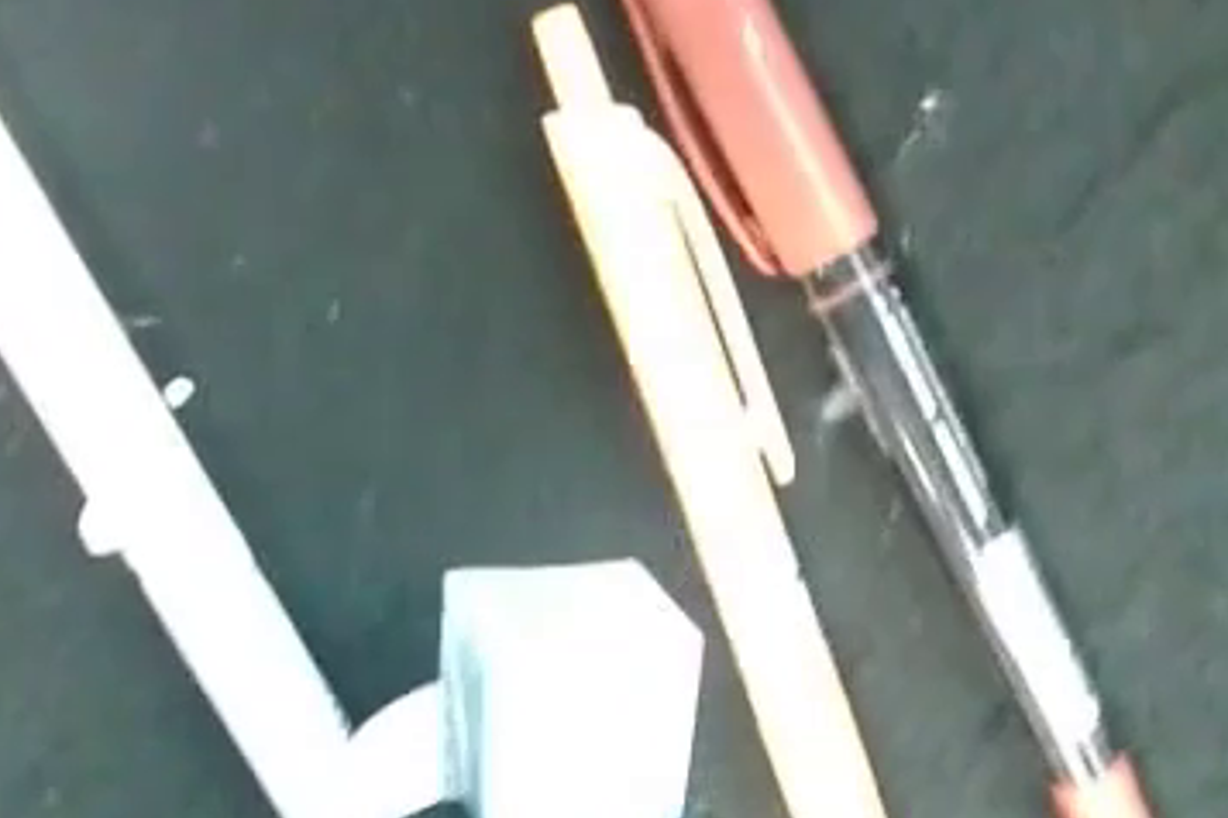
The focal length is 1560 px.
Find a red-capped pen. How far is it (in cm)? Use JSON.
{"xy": [906, 396], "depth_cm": 20.3}
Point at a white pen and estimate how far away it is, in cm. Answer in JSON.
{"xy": [80, 383], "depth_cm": 20.0}
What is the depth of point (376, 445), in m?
0.206
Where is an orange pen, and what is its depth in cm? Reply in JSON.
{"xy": [717, 482], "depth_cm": 20.0}
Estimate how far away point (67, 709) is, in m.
0.216
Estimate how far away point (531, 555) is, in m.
0.211
